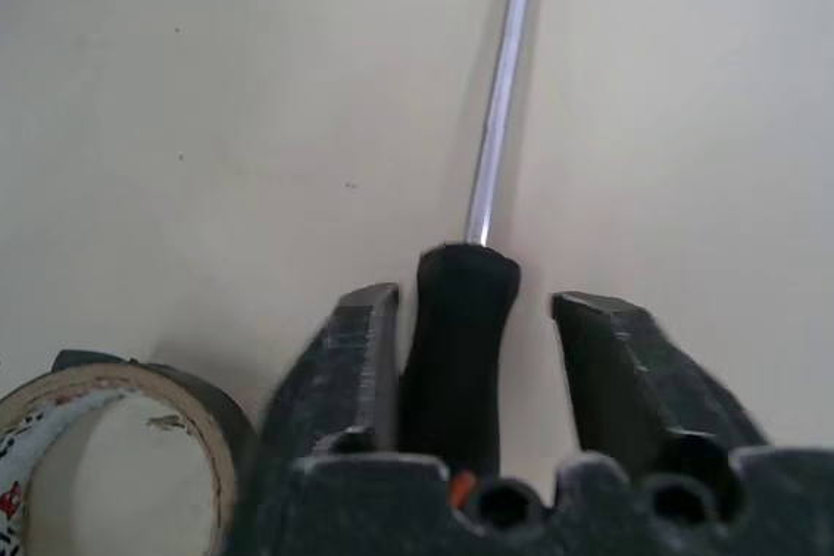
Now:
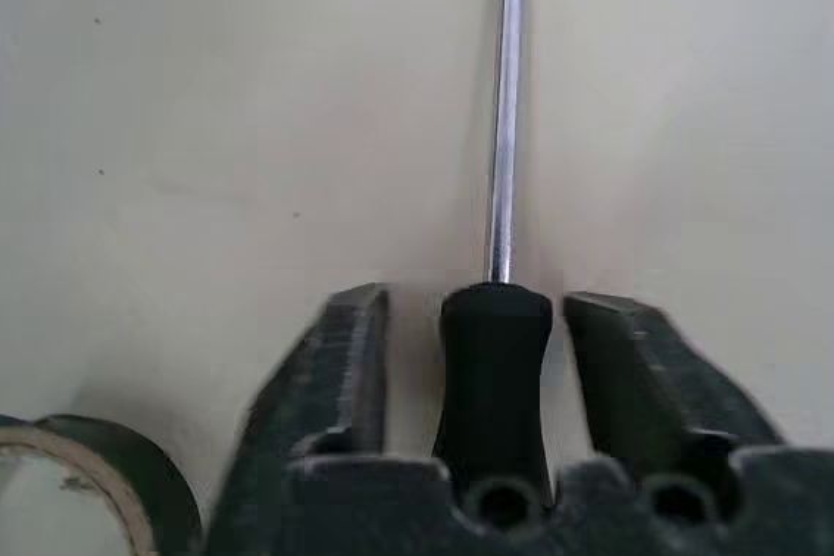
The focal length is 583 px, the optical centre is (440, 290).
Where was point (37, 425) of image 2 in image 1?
[131, 363]
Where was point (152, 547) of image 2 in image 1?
[231, 469]
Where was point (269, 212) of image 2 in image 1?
[326, 187]
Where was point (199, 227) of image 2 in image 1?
[263, 201]
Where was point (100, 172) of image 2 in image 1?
[177, 155]
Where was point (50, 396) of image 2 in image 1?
[134, 348]
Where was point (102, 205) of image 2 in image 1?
[178, 183]
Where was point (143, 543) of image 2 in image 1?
[223, 465]
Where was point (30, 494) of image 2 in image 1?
[119, 430]
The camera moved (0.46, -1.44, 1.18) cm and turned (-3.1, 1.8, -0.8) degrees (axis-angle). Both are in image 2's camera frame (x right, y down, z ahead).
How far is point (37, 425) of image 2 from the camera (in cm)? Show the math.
Match in image 1: (131, 363)
Lens distortion: small
With the camera's turn undone = (131, 363) rotated by (3.1, -1.8, 0.8) degrees = (108, 328)
Parallax in y = 328 - 425 = -97 px
Pixels from centre = 328 - 290 = 38 px
Depth = (focal length * move down - pixels from centre * move ahead) / parallax = (583 * (-1.44) - 38 * 1.18) / (-97) = (-839.52 - 44.84) / (-97) = -884.36 / (-97) = 9.1 cm
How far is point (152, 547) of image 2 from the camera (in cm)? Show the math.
Match in image 1: (231, 469)
Lens distortion: small
With the camera's turn undone = (231, 469) rotated by (3.1, -1.8, 0.8) degrees = (211, 434)
Parallax in y = 434 - 547 = -113 px
Pixels from centre = 434 - 290 = 144 px
Depth = (focal length * move down - pixels from centre * move ahead) / parallax = (583 * (-1.44) - 144 * 1.18) / (-113) = (-839.52 - 169.92) / (-113) = -1009.44 / (-113) = 8.9 cm
